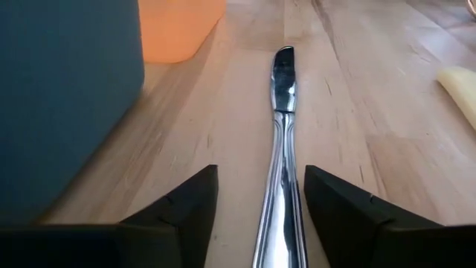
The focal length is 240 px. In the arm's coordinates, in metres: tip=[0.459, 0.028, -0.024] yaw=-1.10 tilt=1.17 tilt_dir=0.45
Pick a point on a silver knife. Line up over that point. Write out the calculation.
Silver knife: at (282, 159)
Where the gripper would land: (262, 178)
Error right in the picture ≈ 0.011 m
Error up in the picture ≈ 0.008 m
Picture right, in the arm's axes = (cos(yaw), sin(yaw)) = (cos(-1.10), sin(-1.10)) = (0.454, -0.891)
Picture up, in the arm's axes = (-sin(yaw), cos(yaw)) = (0.891, 0.454)
Move = error right * picture right + error up * picture up = 0.011 * (0.454, -0.891) + 0.008 * (0.891, 0.454) = (0.012, -0.006) m
New position = tip + move = (0.459, 0.028) + (0.012, -0.006) = (0.471, 0.022) m
Length of the move = sqrt(0.012^2 + (-0.006)^2) = 0.013 m
Lined up before the move (within 0.02 m)? 0.013 < 0.02, so yes
